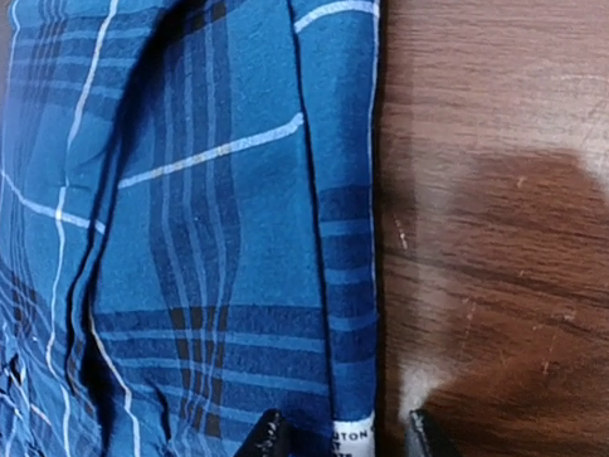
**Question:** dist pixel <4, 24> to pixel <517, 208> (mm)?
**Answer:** 411 millimeters

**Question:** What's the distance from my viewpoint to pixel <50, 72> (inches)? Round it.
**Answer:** 6 inches

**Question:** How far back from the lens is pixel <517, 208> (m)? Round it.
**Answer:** 0.08 meters

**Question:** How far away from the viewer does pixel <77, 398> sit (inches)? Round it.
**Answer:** 6 inches

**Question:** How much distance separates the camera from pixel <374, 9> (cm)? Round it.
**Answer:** 9 centimeters

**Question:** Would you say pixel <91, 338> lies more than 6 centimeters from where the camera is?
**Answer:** Yes

